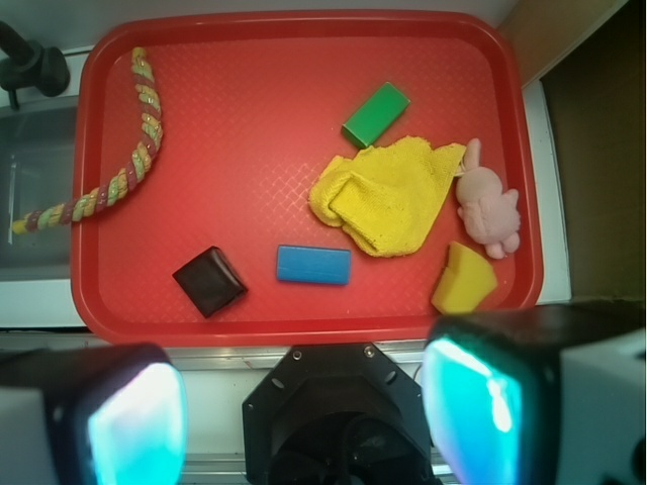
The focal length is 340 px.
How much does the blue block at [314, 265] measure along its longest side, in cm? Digits only.

6.3

Do you know how wide the black block at [209, 282] is, in cm? Digits only.

4.4

Do you know how wide the yellow cloth at [389, 197] is, in cm? Digits only.

10.6

What does the green block at [374, 113] measure across, in cm? Digits only.

3.1

